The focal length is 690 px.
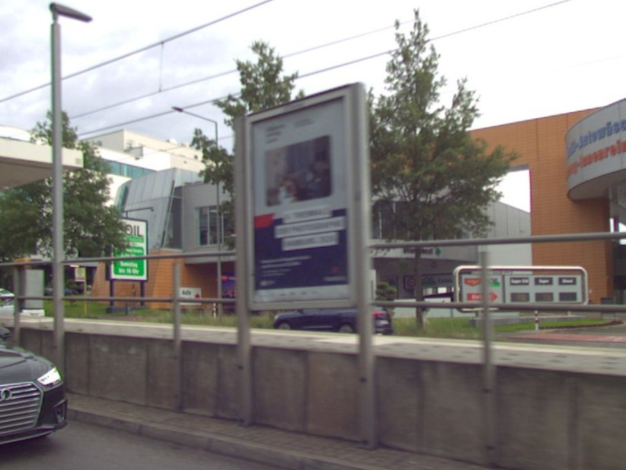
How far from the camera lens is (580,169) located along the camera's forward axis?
54044mm

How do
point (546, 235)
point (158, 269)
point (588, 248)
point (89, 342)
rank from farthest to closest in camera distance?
point (588, 248), point (158, 269), point (89, 342), point (546, 235)

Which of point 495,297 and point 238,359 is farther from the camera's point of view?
point 238,359

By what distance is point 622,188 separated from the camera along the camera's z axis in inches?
2246

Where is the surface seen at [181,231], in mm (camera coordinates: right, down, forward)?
(-11696, -298, 60619)

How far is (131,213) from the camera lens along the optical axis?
55.0 metres

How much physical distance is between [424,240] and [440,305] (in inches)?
19.9

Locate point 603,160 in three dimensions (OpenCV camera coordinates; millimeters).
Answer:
(20967, -5160, 51013)

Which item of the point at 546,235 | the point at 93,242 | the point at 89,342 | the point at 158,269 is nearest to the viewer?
the point at 546,235

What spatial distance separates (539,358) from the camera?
568cm

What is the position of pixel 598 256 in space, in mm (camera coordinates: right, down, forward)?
(24943, 1836, 61196)

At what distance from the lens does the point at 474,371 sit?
5.12 m

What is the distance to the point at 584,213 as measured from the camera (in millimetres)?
61961

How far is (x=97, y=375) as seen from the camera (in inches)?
327

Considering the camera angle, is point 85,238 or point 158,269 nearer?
point 85,238

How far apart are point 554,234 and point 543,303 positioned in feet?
1.53

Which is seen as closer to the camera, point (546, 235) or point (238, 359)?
point (546, 235)

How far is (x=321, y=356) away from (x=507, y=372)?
1.72 metres

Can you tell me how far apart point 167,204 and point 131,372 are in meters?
53.0

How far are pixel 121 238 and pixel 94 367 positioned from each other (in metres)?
42.3

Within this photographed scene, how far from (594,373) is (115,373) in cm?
547

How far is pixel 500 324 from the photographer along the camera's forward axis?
16.8 ft

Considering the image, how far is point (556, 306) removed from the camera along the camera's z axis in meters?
4.69
